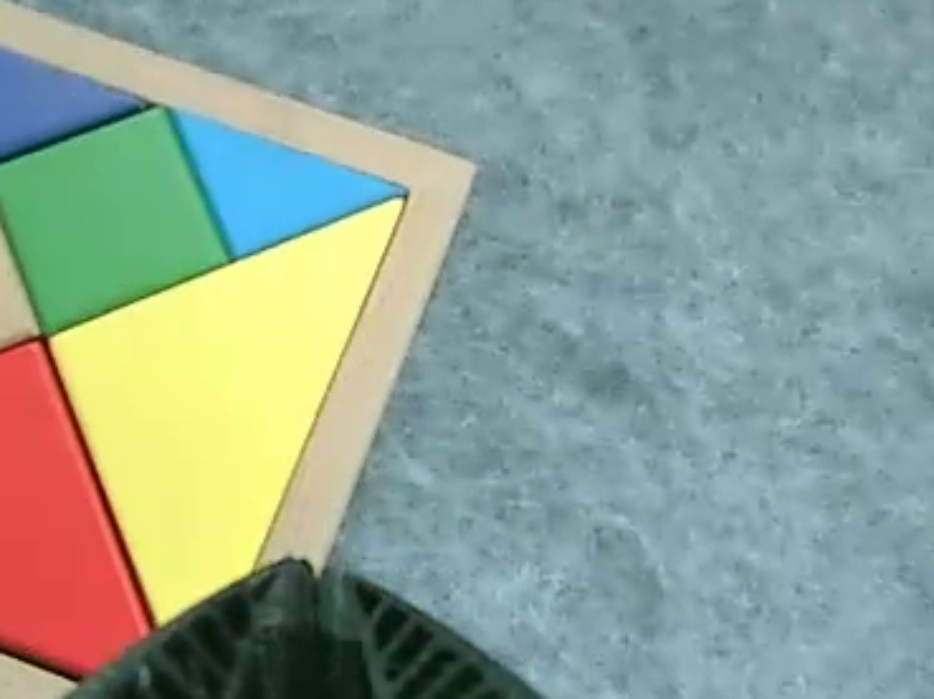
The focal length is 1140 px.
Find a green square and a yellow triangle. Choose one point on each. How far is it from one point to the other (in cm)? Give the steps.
Green square: at (105, 214), depth ≈ 20.8 cm
Yellow triangle: at (196, 383), depth ≈ 19.9 cm
Gap in the image plane ≈ 3.6 cm
Depth gap = 20.8 - 19.9 = 0.9 cm
Straight-line distance = sqrt(gap in the image plane^2 + depth gap^2) = sqrt(3.6^2 + 0.9^2) = 3.7 cm
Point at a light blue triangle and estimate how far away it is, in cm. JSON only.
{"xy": [269, 188], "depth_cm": 21.1}
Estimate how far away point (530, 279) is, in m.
0.216
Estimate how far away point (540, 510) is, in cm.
20.2
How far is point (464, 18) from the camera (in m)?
0.231
